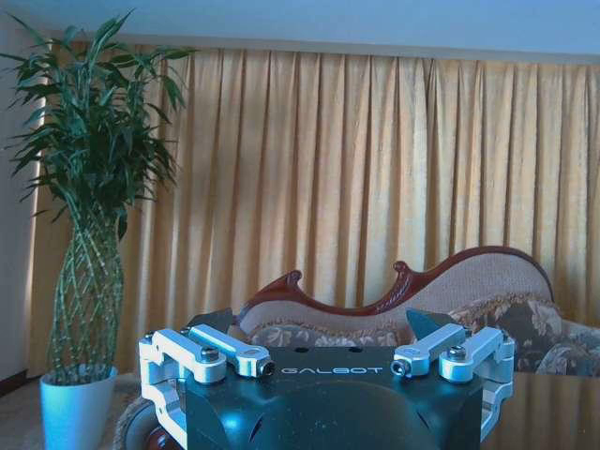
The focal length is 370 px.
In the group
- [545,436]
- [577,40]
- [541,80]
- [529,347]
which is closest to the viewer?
[545,436]

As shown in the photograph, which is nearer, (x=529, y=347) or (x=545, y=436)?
(x=545, y=436)

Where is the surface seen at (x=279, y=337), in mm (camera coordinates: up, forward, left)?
(-483, 1659, 99)

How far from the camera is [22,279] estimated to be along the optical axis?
242.1 centimetres

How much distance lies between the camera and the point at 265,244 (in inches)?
99.62

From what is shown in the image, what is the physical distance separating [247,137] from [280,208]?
54.2 cm

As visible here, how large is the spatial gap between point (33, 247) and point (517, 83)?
3.517m

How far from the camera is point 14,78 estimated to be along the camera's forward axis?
2.272m

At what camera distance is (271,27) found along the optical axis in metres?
2.160

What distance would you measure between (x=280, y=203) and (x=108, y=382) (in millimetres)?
1426

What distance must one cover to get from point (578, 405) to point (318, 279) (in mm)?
1923

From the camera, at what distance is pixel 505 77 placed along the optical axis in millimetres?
2560

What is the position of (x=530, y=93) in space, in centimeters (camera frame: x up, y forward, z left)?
(94.9, 255.0, -158.7)

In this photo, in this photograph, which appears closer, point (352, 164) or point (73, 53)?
point (73, 53)

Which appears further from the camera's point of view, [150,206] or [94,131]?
[150,206]

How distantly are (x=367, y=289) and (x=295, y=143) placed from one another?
1106 millimetres

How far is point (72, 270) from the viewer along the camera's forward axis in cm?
176.2

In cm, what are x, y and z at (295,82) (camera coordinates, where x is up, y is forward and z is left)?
(101.4, 254.7, 4.2)

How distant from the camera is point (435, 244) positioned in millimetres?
2512

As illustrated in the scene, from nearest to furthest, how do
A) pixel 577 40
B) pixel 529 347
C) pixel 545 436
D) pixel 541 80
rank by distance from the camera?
pixel 545 436, pixel 529 347, pixel 577 40, pixel 541 80

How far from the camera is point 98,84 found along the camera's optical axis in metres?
1.922

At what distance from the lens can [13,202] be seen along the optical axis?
7.621 feet

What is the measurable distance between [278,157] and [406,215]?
3.103 feet
